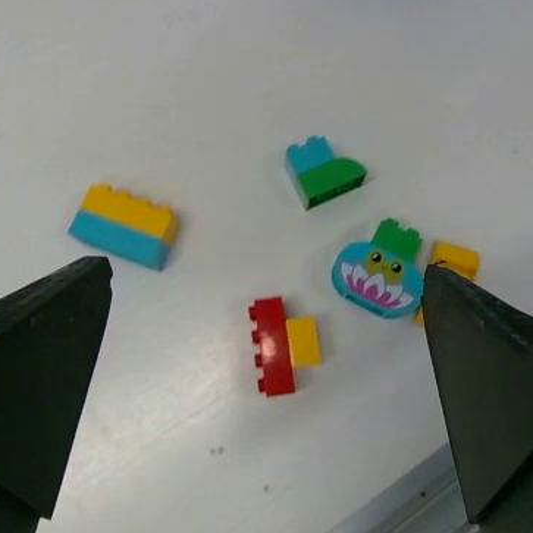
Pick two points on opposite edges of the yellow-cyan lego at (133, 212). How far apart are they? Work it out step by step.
Actual span ≈ 6.7 cm
Edges: (87, 194), (176, 229)
Span in pixels = √((176 − 87)² + (229 − 194)²) = 96 px
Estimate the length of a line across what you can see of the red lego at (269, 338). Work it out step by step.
Actual span ≈ 6.0 cm
Edges: (264, 300), (277, 393)
Span in pixels = √((277 − 264)² + (393 − 300)²) = 94 px
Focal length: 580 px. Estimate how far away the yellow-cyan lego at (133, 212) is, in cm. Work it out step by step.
Depth = focal length × actual span ÷ span in pixels = 580 × 6.7 ÷ 96 = 40.5 cm
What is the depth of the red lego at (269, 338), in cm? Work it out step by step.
Depth = focal length × actual span ÷ span in pixels = 580 × 6.0 ÷ 94 = 37.0 cm
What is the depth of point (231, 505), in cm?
37.9
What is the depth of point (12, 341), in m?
0.098
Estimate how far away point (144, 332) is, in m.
0.409
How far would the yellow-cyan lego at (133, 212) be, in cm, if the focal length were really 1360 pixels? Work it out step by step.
Depth = focal length × actual span ÷ span in pixels = 1360 × 6.7 ÷ 96 = 94.9 cm
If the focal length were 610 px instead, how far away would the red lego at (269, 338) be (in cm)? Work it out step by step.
Depth = focal length × actual span ÷ span in pixels = 610 × 6.0 ÷ 94 = 38.9 cm
